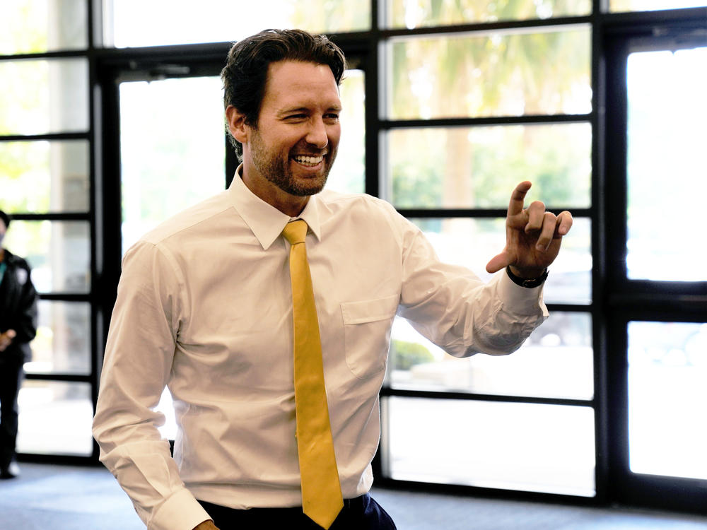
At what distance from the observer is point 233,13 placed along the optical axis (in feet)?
15.0

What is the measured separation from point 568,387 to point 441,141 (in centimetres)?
137

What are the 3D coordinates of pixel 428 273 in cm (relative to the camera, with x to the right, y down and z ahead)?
(15, 2, 167)

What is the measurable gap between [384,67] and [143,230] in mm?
1689

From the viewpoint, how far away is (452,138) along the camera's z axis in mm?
4250

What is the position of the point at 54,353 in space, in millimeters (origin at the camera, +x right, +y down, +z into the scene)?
(-1745, 518, 4930)

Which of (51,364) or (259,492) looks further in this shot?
(51,364)

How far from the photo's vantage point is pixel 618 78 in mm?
3977

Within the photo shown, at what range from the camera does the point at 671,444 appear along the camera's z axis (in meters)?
3.97

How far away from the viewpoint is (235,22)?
15.0 feet

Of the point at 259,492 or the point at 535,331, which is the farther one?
the point at 535,331

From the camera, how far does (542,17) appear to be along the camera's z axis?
13.1ft

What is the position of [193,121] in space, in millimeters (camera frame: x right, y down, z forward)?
(-896, -805, 4719)

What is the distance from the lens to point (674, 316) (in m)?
3.89

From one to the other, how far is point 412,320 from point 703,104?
272 cm

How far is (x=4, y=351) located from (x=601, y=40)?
3443 mm

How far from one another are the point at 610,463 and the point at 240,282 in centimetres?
305

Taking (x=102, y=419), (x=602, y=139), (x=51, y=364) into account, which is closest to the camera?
(x=102, y=419)

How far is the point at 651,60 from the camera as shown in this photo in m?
3.92

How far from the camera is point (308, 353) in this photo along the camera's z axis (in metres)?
1.47

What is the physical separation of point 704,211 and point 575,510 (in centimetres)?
152

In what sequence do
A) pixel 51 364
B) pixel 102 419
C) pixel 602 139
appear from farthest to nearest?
pixel 51 364
pixel 602 139
pixel 102 419

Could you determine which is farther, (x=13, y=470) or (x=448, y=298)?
(x=13, y=470)
